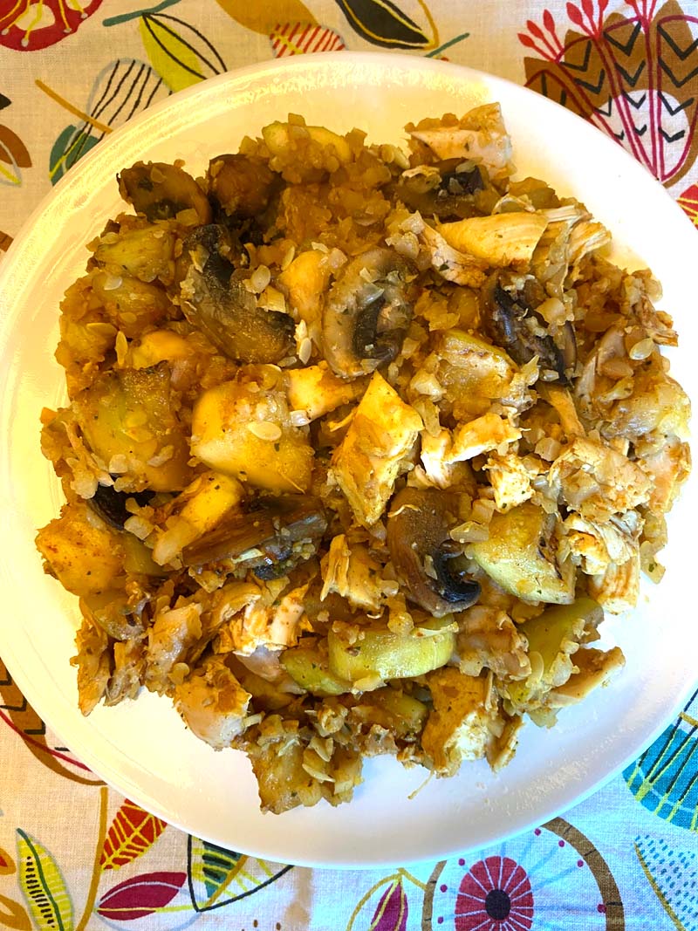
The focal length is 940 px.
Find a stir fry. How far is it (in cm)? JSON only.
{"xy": [360, 450], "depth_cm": 29.2}
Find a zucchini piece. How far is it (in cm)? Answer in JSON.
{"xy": [392, 651], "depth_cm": 30.8}
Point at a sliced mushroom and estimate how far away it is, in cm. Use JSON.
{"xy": [264, 536], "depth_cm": 29.7}
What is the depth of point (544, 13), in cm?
40.9
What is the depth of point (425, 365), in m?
0.293
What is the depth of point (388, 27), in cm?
41.2
